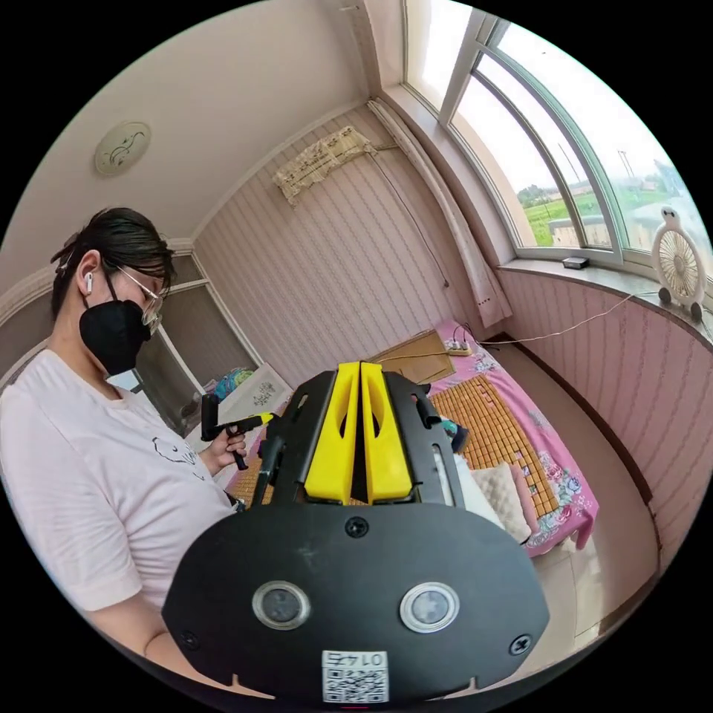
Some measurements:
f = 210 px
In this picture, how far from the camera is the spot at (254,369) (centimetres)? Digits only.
273

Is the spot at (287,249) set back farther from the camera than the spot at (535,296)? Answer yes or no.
yes

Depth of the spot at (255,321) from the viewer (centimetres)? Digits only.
257

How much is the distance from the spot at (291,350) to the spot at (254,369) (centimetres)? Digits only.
63

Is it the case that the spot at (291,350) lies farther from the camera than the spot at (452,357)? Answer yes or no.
yes

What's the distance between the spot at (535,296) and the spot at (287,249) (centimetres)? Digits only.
252

